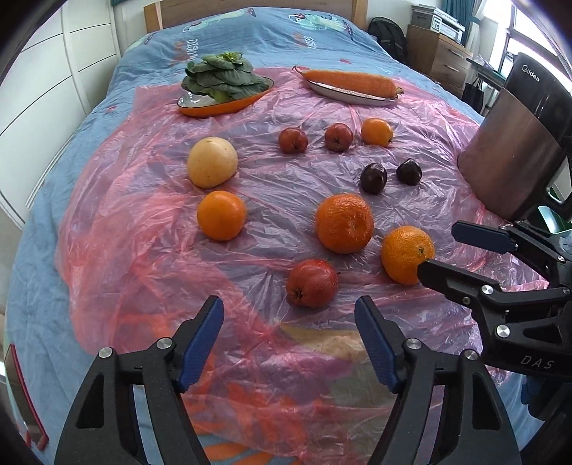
> in the picture how much farther away the spot at (334, 92) is than the spot at (234, 280)
(a) 12.4 in (b) 3.0 in (c) 6.1 in
c
> Quick one: depth of the spot at (236, 228)?
(a) 18.3 in (b) 10.7 in (c) 31.2 in (d) 6.3 in
d
> Estimate the true distance between the spot at (382, 233) and the spot at (334, 92).
(a) 10.8 in (b) 43.3 in (c) 86.7 in (d) 21.6 in
a
> Estimate how far from the lens the spot at (245, 286) is.
(a) 5.6 in (b) 7.9 in
a
> Judge whether the spot at (303, 53) lies more than 11 in away from the camera.
(a) No (b) Yes
b
> Are the camera and the spot at (382, 233) separated by more than 3 in?
(a) Yes (b) No
a
> Check whether the distance from the camera to the spot at (300, 323) exceeds 10 in.
(a) Yes (b) No
b
